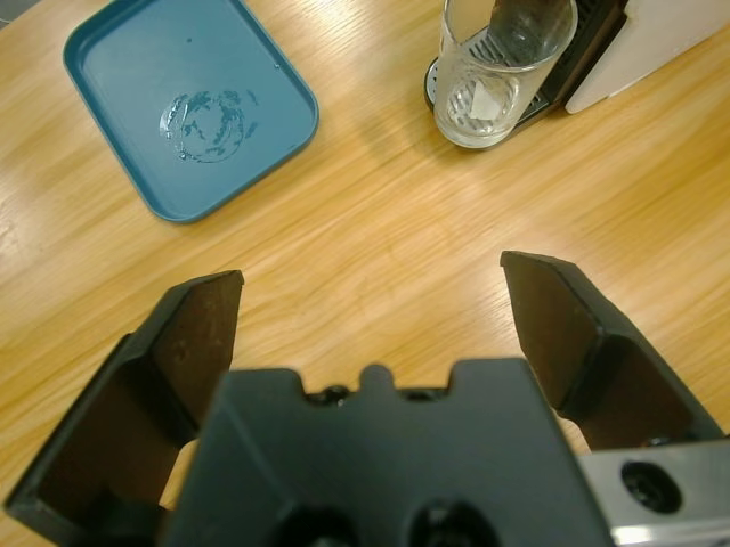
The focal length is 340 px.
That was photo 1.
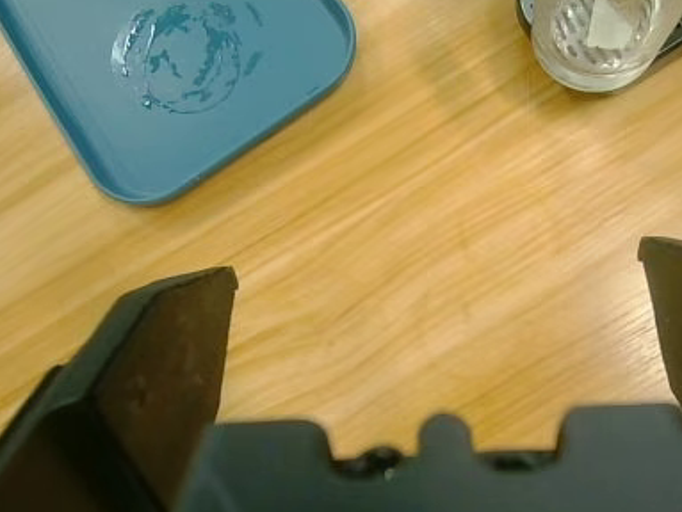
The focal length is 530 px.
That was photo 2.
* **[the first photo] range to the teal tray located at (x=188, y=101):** 30.4 centimeters.
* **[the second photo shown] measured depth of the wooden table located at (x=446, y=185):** 29.0 centimeters.
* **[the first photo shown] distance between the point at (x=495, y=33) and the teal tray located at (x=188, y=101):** 26.6 centimeters.
